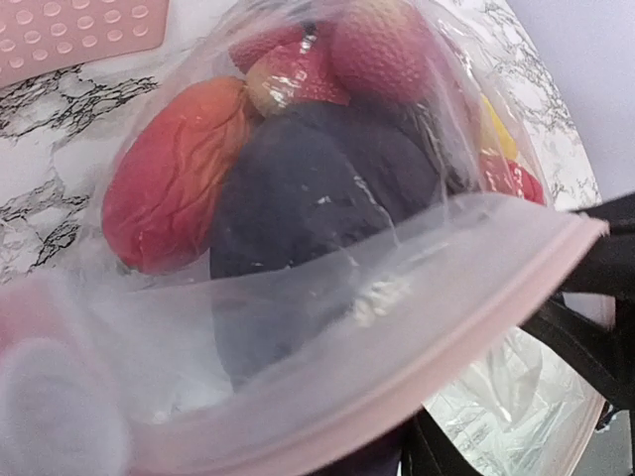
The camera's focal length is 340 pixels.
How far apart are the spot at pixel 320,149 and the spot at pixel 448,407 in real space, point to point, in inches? It comes to 8.6 in.
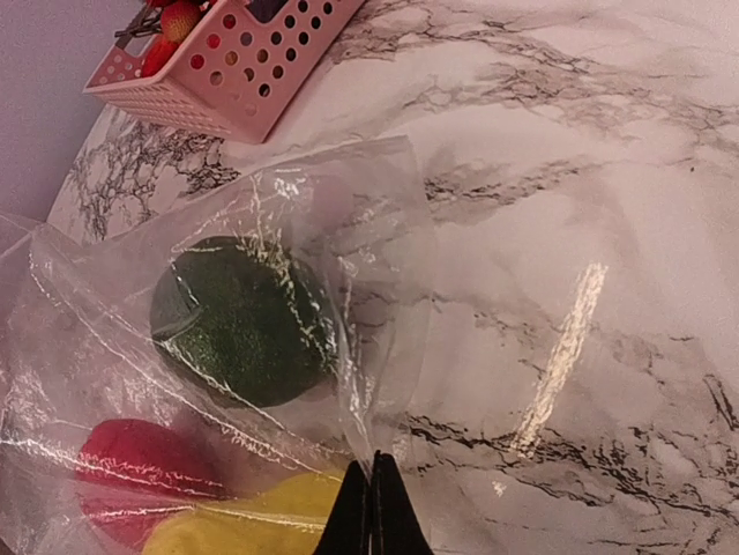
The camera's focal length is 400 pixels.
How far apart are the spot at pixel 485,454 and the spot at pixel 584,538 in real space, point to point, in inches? It comes to 1.8 in.
